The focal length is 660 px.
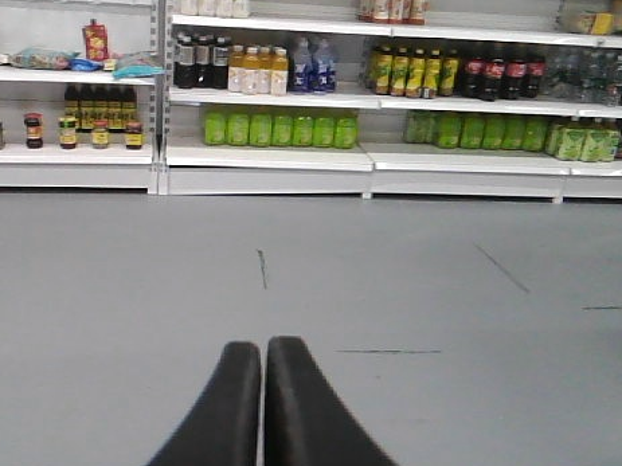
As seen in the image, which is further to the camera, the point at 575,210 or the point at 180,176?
the point at 575,210

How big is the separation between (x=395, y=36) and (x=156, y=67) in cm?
105.2

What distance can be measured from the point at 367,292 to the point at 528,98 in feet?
4.817

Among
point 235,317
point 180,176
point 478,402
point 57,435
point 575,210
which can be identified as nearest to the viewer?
point 57,435

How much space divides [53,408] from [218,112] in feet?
5.337

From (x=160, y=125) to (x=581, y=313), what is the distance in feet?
6.065

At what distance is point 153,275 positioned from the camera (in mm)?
2055

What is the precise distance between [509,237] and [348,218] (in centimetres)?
61.9

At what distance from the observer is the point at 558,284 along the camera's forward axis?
7.551 ft

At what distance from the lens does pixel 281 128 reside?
9.426ft

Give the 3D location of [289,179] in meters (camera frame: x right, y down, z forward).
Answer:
(-0.089, -0.225, 2.774)

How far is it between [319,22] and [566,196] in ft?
4.437

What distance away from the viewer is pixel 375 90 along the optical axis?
2.891 meters

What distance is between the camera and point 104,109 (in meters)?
2.742

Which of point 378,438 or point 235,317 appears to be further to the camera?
point 235,317

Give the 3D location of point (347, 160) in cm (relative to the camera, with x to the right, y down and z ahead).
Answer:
(15.6, -31.1, 285.6)

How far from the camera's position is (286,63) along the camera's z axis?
8.685 feet

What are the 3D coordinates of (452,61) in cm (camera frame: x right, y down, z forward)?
(59.9, -73.4, 287.5)

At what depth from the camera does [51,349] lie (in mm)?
1652

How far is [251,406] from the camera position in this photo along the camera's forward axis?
94 mm

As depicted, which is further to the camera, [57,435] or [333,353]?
[333,353]

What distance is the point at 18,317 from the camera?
176.6cm

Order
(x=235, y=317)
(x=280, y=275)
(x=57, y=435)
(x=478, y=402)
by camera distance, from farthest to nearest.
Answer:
(x=280, y=275)
(x=235, y=317)
(x=478, y=402)
(x=57, y=435)
